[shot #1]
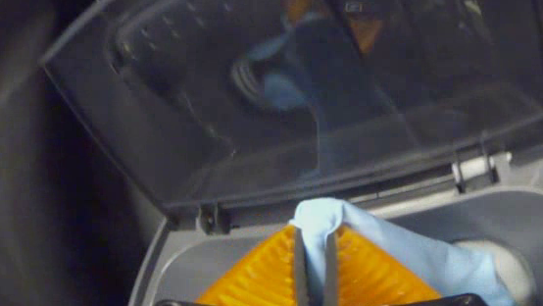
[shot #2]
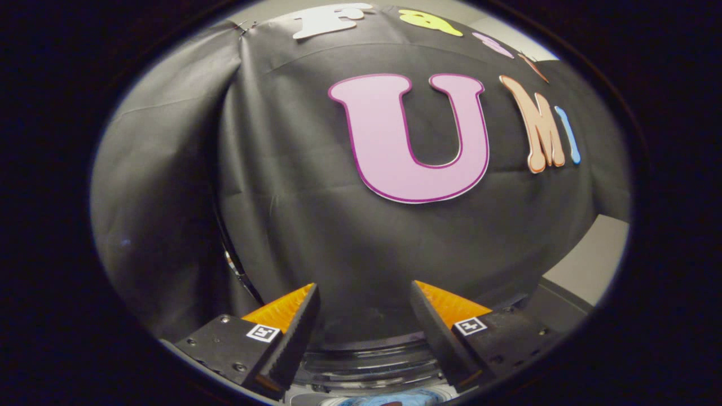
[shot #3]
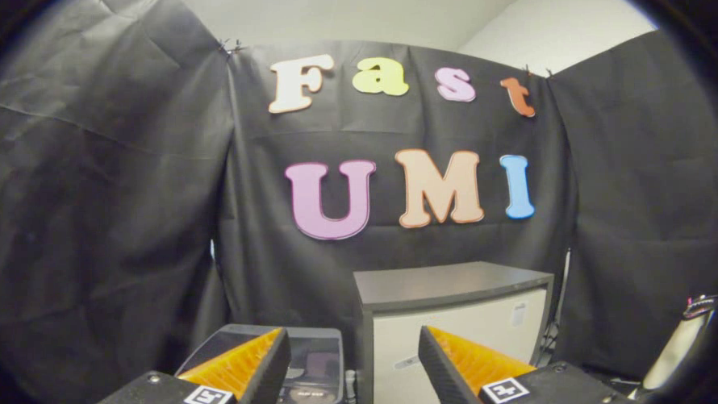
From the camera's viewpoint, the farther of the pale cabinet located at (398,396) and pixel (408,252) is pixel (408,252).
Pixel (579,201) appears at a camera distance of 875 mm.
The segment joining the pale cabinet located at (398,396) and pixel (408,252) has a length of 536 mm.
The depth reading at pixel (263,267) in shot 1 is 114 mm.
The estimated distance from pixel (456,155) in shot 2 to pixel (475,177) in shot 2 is 59 mm.
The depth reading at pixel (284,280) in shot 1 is 105 mm.
